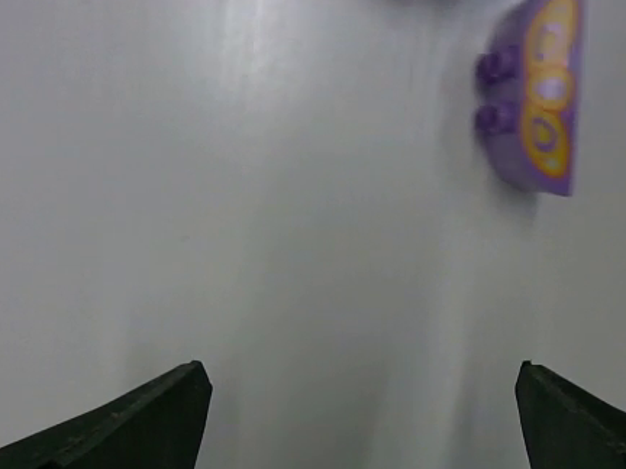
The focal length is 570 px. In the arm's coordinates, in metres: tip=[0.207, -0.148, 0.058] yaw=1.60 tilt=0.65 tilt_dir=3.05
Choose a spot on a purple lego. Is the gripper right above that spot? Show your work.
Purple lego: pixel (531, 70)
Spot straight below the gripper: (352, 323)
Error right in the image ≈ 0.052 m
Error up in the image ≈ 0.083 m
Image right, in the arm's axes = (cos(yaw), sin(yaw)) = (cos(1.60), sin(1.60)) = (-0.029, 1.000)
Image up, in the arm's axes = (-sin(yaw), cos(yaw)) = (-1.000, -0.029)
Move = error right × image right + error up × image up = 0.052 × (-0.029, 1.000) + 0.083 × (-1.000, -0.029) = (-0.085, 0.050) m
Goal = tip + move = (0.207, -0.148) + (-0.085, 0.050) = (0.122, -0.098) m
Length of the move = √((-0.085)² + 0.050²) = 0.099 m
Lined up (within 0.02 m)? 0.099 ≥ 0.02, so no
